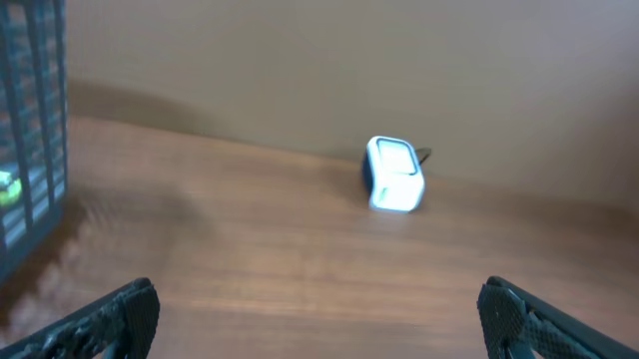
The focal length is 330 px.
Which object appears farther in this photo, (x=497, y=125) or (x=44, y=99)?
(x=497, y=125)

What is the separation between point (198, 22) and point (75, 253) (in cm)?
39.3

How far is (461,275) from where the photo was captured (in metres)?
0.47

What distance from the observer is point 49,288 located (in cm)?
30.9

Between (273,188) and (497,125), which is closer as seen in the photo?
(273,188)

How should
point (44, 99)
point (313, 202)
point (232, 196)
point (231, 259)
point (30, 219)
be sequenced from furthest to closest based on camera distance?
1. point (313, 202)
2. point (232, 196)
3. point (231, 259)
4. point (30, 219)
5. point (44, 99)

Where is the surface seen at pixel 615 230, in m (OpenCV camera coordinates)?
(0.676, 0.116, 0.734)

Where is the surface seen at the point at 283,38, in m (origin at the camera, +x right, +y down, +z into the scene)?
(-0.065, -0.245, 0.556)

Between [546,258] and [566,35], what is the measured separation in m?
0.41

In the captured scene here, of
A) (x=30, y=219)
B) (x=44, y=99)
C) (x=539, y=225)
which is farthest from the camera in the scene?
(x=539, y=225)

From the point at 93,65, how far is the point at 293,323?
0.55 m

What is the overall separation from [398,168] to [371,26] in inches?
9.85

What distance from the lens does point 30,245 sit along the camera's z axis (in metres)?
0.33

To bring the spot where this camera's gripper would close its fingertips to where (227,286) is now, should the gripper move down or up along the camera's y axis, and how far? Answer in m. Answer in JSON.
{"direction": "down", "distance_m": 0.085}

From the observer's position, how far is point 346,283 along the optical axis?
0.41 m

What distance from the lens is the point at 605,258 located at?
61.9 cm

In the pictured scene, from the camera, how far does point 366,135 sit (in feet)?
2.21

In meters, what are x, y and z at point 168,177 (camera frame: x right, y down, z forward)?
(-0.236, -0.005, 0.500)

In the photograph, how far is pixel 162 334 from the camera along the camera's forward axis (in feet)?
0.98

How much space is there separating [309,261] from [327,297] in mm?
58

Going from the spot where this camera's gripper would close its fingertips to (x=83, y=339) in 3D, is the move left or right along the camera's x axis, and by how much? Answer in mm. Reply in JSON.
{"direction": "left", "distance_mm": 48}

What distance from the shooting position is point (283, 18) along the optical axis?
1.770 ft

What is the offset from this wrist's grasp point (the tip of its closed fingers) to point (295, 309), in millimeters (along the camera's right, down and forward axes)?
(-27, 109, 261)

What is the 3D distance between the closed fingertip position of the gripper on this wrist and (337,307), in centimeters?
30.0

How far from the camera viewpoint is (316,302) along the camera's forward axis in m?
0.37

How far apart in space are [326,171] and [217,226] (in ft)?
0.88

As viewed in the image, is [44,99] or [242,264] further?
[242,264]
